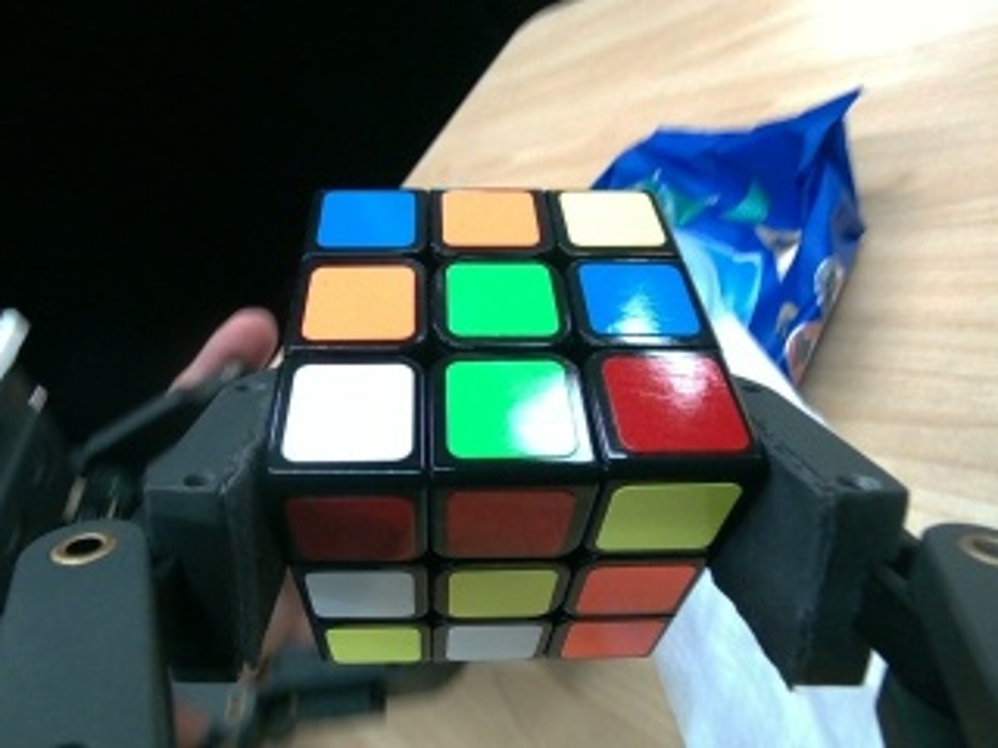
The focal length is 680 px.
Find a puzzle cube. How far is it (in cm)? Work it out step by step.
Pixel: (500, 416)
Edges: (269, 428), (743, 420)
Size in pixels = sqrt((743 - 269)**2 + (428 - 420)**2) = 474 px
Real size ~ 5.5 cm
Depth = focal length * real size / size in pixels = 680 * 5.5 / 474 = 7.9 cm
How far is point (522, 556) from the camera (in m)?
0.086
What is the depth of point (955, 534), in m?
0.064
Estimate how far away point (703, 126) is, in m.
0.341
